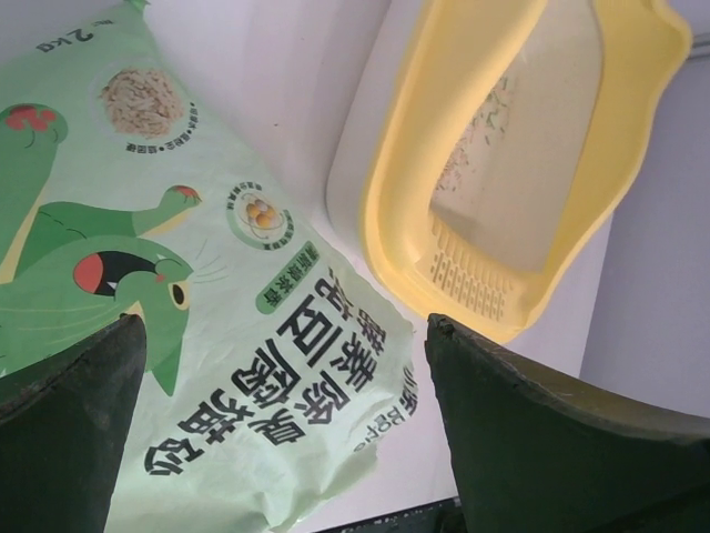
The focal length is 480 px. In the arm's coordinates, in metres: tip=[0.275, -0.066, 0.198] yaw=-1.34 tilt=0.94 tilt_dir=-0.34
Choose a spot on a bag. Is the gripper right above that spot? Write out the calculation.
Bag: at (57, 204)
Where the gripper would land: (179, 289)
Offset right in the image ~ -0.043 m
Offset up in the image ~ 0.038 m
Image right, in the arm's axes = (cos(yaw), sin(yaw)) = (cos(-1.34), sin(-1.34)) = (0.229, -0.973)
Image up, in the arm's axes = (-sin(yaw), cos(yaw)) = (0.973, 0.229)
Move = offset right * image right + offset up * image up = -0.043 * (0.229, -0.973) + 0.038 * (0.973, 0.229) = (0.027, 0.051) m
New position = tip + move = (0.275, -0.066) + (0.027, 0.051) = (0.302, -0.015) m
Distance to move = sqrt(0.027**2 + 0.051**2) = 0.058 m
Lined up (within 0.02 m)? 0.058 >= 0.02, so no
